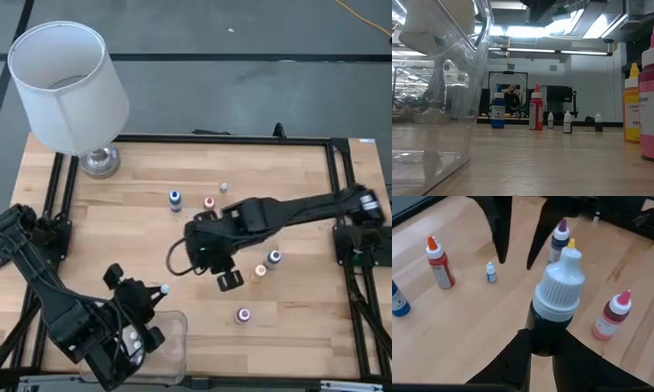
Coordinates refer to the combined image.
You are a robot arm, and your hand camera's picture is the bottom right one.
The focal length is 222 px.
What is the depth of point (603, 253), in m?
0.515
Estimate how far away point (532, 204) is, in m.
0.636
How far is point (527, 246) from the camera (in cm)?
53.2
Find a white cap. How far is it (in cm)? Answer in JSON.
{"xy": [555, 298], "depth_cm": 8.1}
